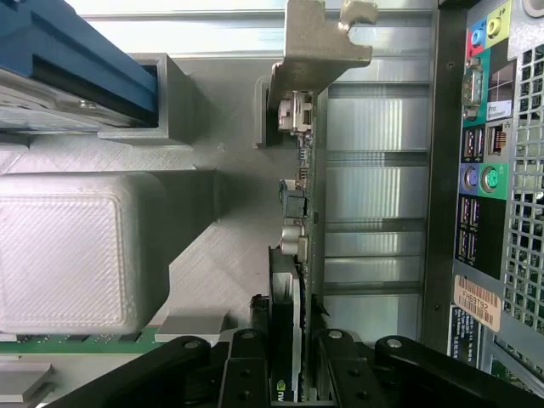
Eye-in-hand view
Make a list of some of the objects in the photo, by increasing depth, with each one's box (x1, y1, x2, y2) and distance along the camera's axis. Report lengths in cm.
- white translucent plastic box: [0, 172, 169, 334]; 5.4 cm
- blue plastic device: [0, 0, 157, 121]; 7.8 cm
- green circuit board: [491, 358, 533, 394]; 18.5 cm
- green circuit board: [0, 327, 162, 354]; 18.6 cm

